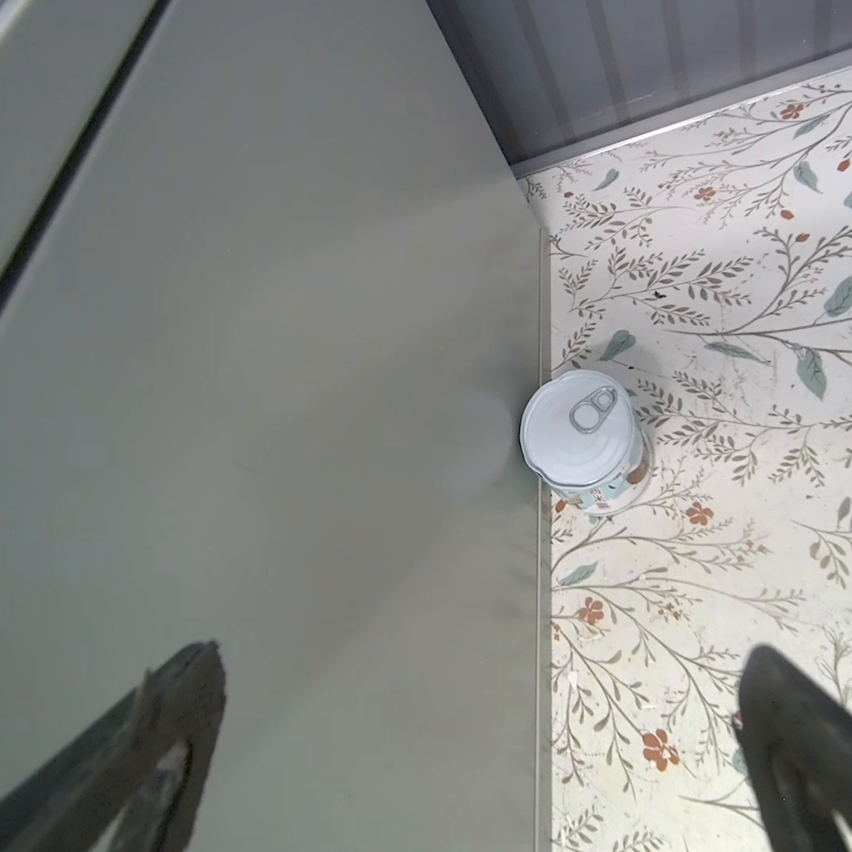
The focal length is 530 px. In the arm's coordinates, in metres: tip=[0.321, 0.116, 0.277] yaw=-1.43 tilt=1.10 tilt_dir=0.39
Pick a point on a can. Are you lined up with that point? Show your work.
Can: at (588, 449)
Going straight down, the gripper lands at: (683, 714)
Error right in the image ~ -0.020 m
Error up in the image ~ 0.130 m
Image right, in the arm's axes = (cos(yaw), sin(yaw)) = (cos(-1.43), sin(-1.43)) = (0.140, -0.990)
Image up, in the arm's axes = (-sin(yaw), cos(yaw)) = (0.990, 0.140)
Move = error right * image right + error up * image up = -0.020 * (0.140, -0.990) + 0.130 * (0.990, 0.140) = (0.126, 0.038) m
Goal = tip + move = (0.321, 0.116) + (0.126, 0.038) = (0.447, 0.154) m
Distance to move = sqrt(0.126**2 + 0.038**2) = 0.132 m
Lined up (within 0.02 m)? 0.132 >= 0.02, so no
